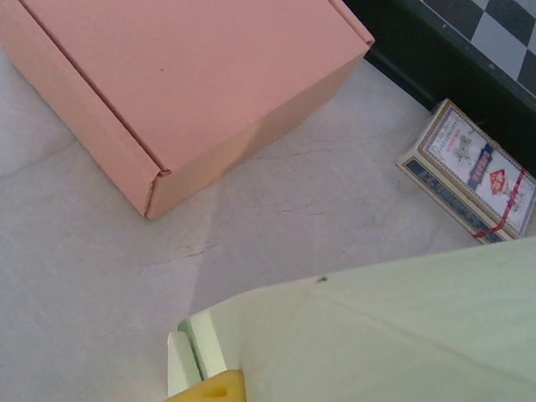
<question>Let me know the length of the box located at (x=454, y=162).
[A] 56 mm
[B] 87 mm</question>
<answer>B</answer>
